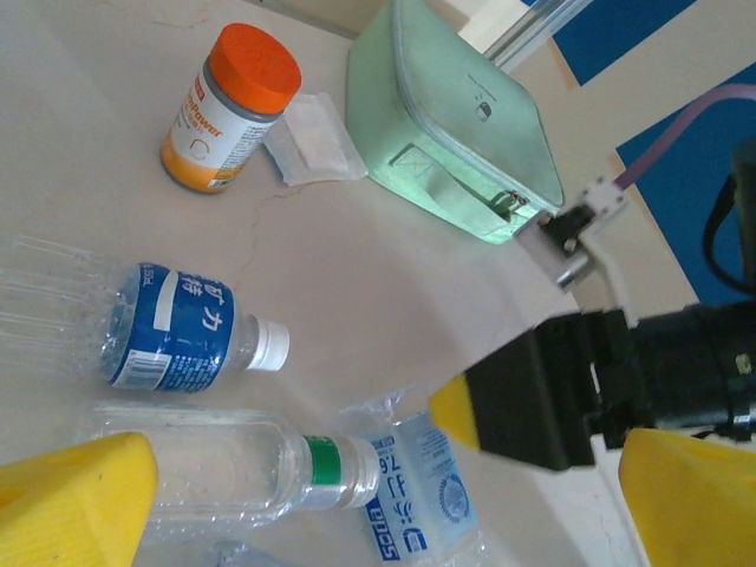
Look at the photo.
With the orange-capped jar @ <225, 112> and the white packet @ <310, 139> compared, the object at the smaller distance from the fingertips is the orange-capped jar.
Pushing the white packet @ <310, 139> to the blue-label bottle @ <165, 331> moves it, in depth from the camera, closer
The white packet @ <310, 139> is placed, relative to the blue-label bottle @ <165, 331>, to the right in this shot.
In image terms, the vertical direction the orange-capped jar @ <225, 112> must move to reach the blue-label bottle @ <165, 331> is down.
